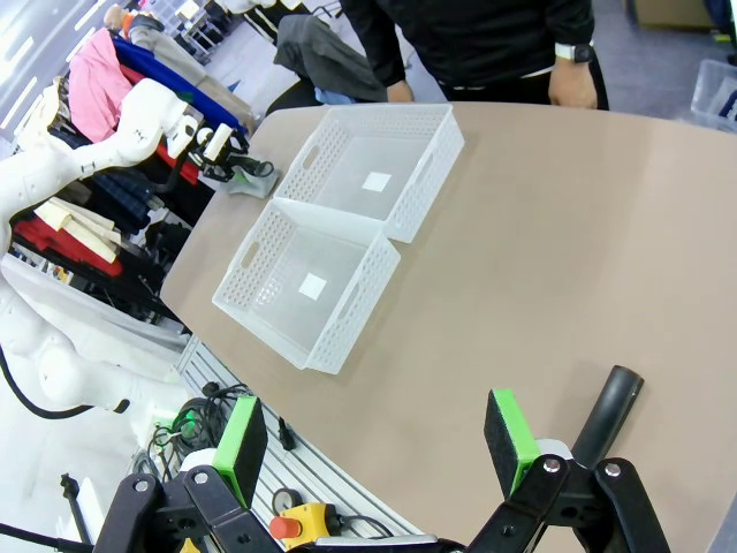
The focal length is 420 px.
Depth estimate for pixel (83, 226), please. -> Somewhere near 1.636 m.
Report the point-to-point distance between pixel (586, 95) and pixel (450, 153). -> I get 0.276 m.
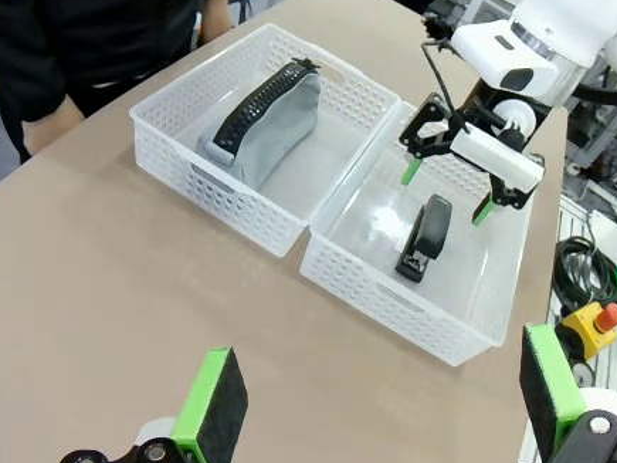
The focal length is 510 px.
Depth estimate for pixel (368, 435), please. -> Somewhere near 0.438 m.
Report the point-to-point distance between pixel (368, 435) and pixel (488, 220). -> I get 0.365 m.
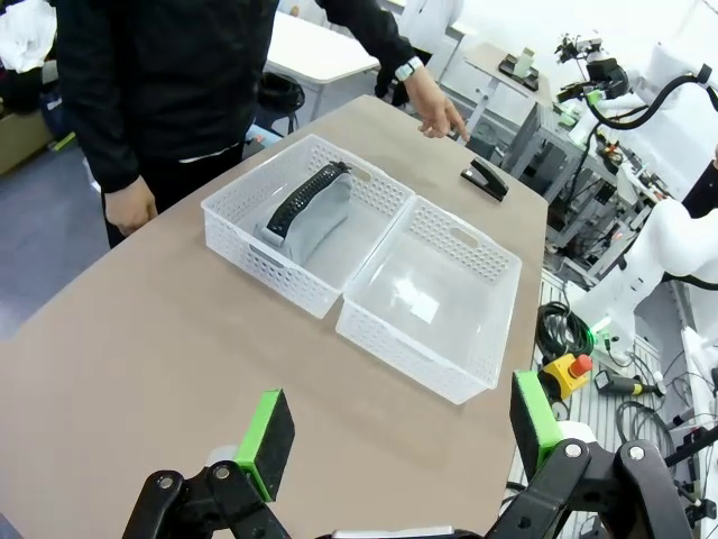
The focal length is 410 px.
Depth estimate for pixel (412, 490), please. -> Somewhere near 0.412 m.
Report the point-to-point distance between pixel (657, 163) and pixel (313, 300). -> I get 3.490 m.
